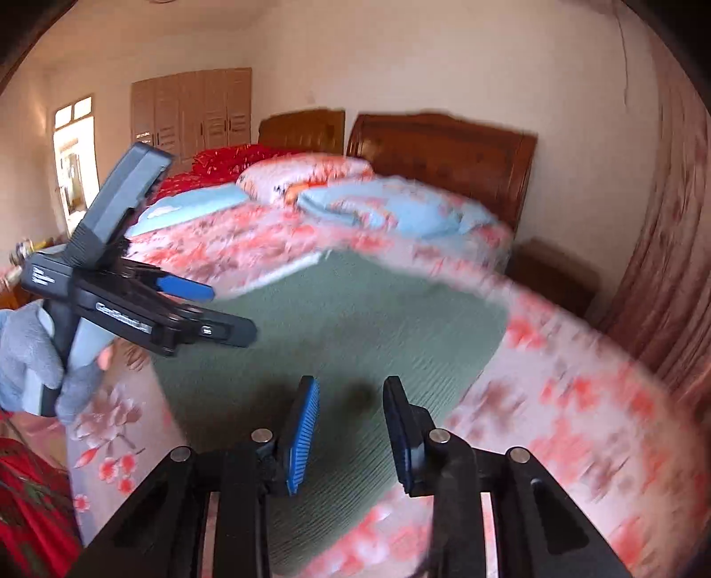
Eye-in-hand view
Please estimate how far the wardrobe at (191,111) lies from pixel (322,90). 2.20m
What's the camera's distance to the wardrobe at (191,111)? 2.67m
what is distance of the wooden headboard at (445,151) to the camera 1.47m
Next, the distance between the wooden headboard at (445,151) and the red blanket at (222,165). 1.87m
When you look at this picture and think about how far things are from the camera, which would you say is nearer, pixel (478,194) or the red blanket at (222,165)? pixel (478,194)
For pixel (275,341) and pixel (401,129), whose distance to the camera is larger? pixel (401,129)
I'm wondering how far pixel (176,214) is from pixel (450,302). 1.20m
What distance is pixel (322,90) from the camera at? 2.08m
